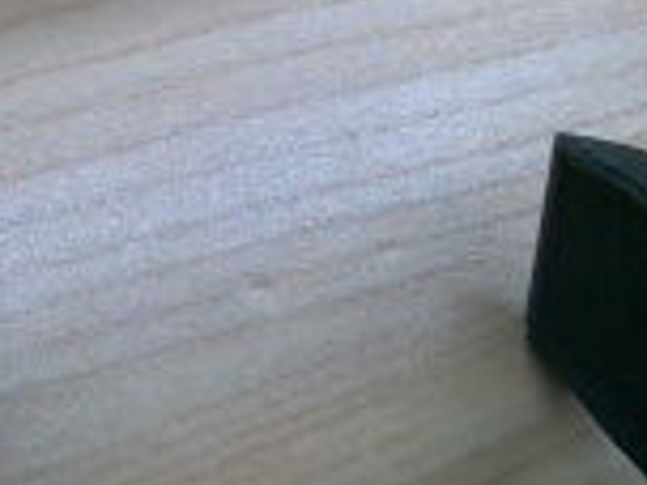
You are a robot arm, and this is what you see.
### Is the spot at pixel column 193, row 99 nearer the camera than the spot at pixel column 70, row 482, or is it the reverse?
[1] the spot at pixel column 193, row 99
[2] the spot at pixel column 70, row 482
2

### What's the depth of the spot at pixel column 214, row 431 in this frame?
[1] 68 mm
[2] 102 mm
2

### How far is the spot at pixel column 474, row 423 from me, looking through this camera?
[1] 253 mm
[2] 71 mm
[3] 166 mm
[4] 109 mm
4

### The spot at pixel column 83, row 61 is how far from the spot at pixel column 270, row 244?
[1] 34 mm
[2] 52 mm
1

### Tell me the distance from the viewpoint to the spot at pixel column 83, row 61.
[1] 234 mm
[2] 116 mm
2

